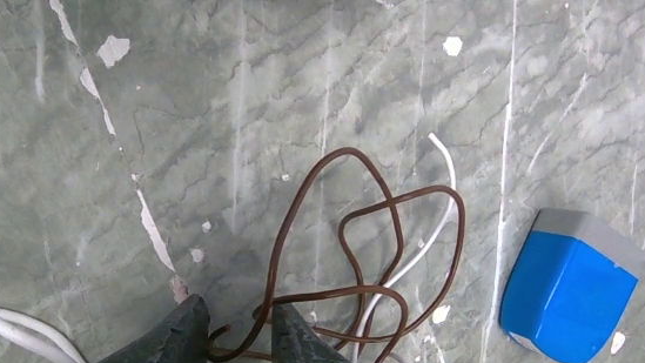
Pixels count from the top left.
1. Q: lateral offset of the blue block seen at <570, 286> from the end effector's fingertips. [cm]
right by 11.8
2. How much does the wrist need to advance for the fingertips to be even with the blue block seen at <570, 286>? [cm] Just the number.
2.4
